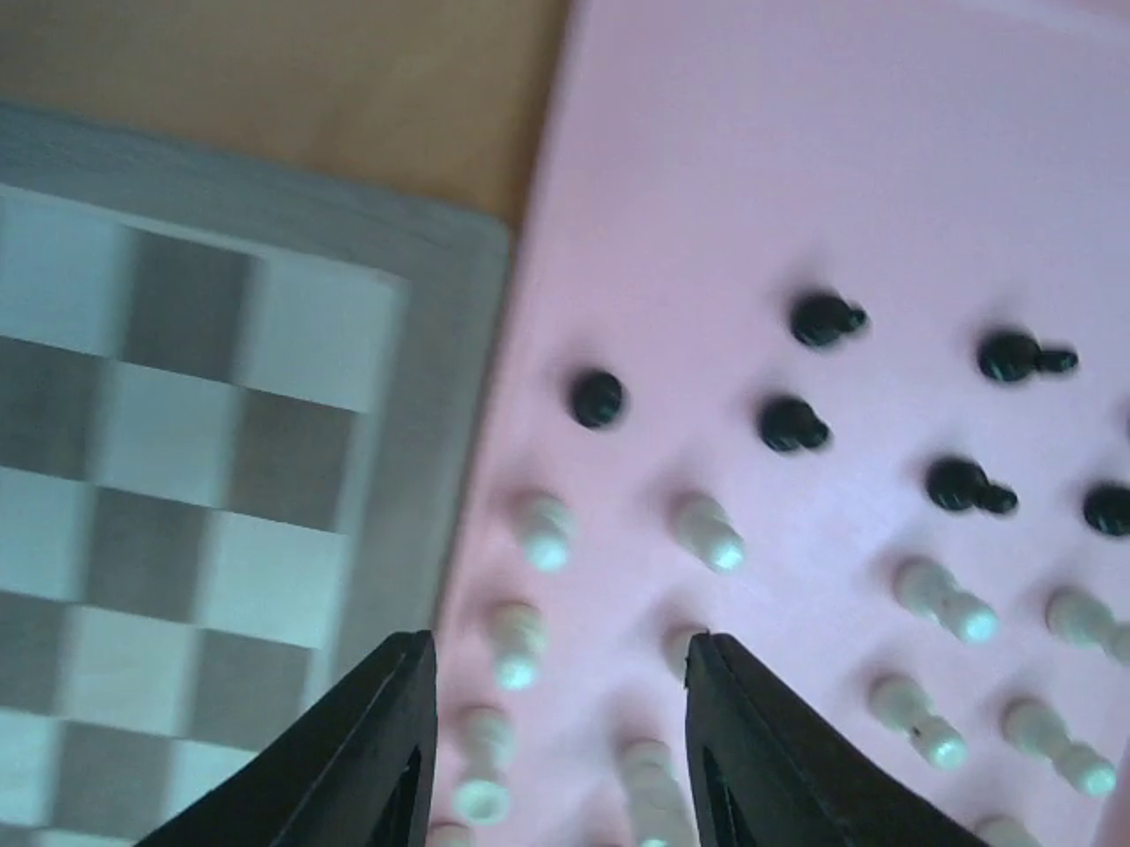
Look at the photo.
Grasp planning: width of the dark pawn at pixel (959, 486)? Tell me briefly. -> Just about 13 mm.
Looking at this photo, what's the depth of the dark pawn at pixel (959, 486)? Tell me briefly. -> Depth: 190 mm.
